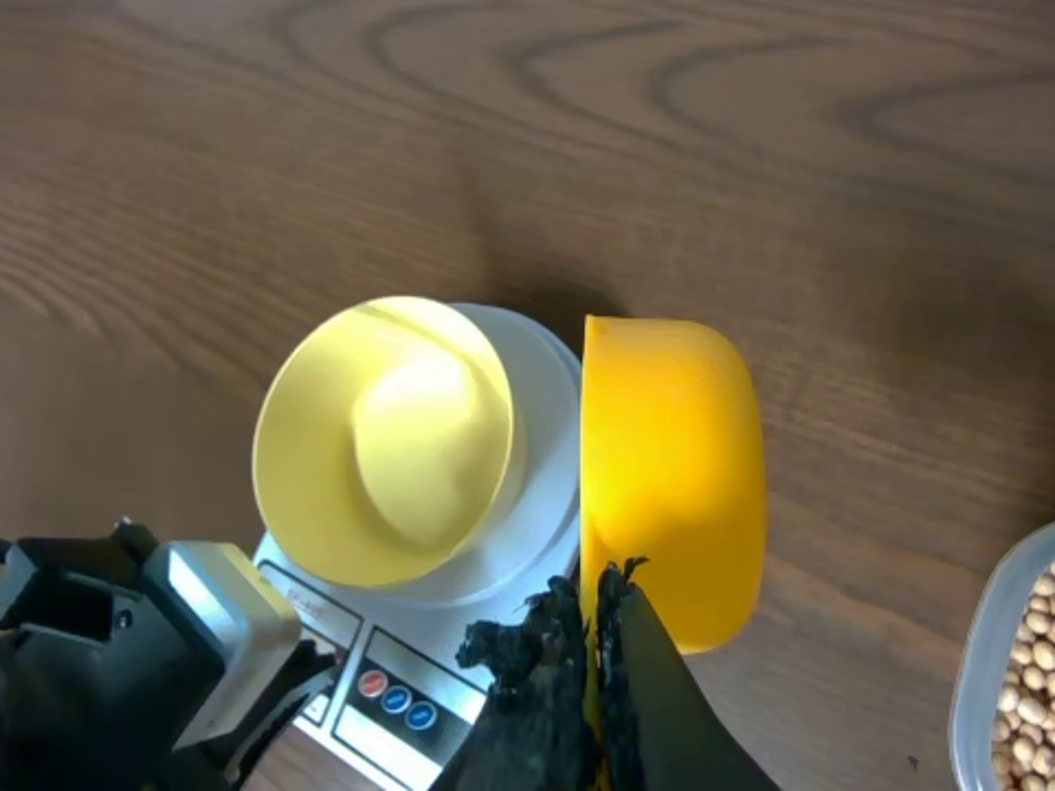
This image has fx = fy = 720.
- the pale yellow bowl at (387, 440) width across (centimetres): 11.8
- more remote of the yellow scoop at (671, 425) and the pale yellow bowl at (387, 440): pale yellow bowl
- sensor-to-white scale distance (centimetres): 32.1
